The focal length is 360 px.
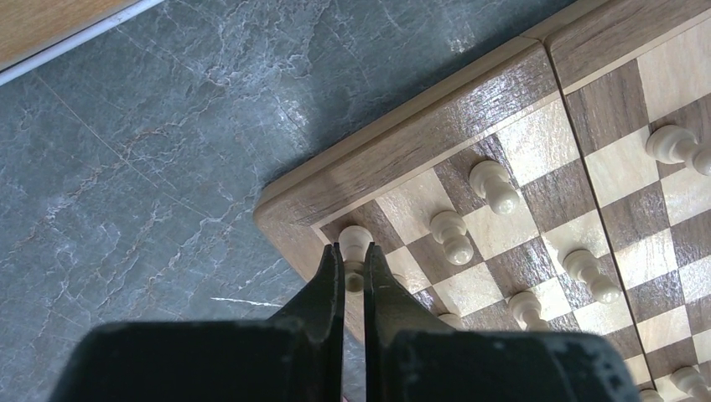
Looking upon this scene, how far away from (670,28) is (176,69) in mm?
200

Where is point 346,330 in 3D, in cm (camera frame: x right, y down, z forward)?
(-0.2, 2.2, 6.0)

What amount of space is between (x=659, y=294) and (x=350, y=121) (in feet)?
0.644

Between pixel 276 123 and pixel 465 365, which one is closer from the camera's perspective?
pixel 465 365

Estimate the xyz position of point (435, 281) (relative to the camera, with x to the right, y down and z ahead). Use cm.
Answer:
(3.9, 4.2, 19.0)

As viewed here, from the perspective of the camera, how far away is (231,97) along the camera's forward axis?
0.166 meters

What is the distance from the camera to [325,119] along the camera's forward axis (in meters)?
0.173

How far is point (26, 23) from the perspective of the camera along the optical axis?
0.450ft

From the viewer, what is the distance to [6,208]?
0.188 m

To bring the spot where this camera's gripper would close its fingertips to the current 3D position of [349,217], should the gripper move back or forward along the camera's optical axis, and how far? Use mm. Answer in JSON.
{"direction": "forward", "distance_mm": 20}

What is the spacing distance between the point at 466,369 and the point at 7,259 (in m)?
0.272

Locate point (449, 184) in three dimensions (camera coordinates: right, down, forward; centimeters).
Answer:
(4.0, -0.8, 16.3)

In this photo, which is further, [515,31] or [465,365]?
[515,31]

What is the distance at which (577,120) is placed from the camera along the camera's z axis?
150 mm

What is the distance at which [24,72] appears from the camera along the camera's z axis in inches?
6.02

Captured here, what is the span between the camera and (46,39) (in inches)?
5.51

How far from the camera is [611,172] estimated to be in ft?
0.535

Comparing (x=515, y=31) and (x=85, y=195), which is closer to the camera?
(x=515, y=31)

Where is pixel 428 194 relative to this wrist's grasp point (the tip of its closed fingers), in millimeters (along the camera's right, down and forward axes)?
(32, -22, 16)

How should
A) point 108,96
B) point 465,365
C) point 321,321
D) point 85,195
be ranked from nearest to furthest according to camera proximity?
point 465,365 < point 321,321 < point 108,96 < point 85,195

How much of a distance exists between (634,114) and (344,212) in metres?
0.131

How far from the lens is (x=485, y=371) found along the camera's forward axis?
0.031 m

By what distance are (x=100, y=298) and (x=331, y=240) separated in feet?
0.517

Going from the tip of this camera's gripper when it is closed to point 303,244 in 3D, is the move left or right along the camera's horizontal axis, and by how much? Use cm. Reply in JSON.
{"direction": "left", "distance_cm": 2.6}

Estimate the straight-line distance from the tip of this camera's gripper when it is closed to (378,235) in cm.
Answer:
2.8

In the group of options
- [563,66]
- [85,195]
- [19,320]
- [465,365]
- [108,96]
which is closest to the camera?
[465,365]
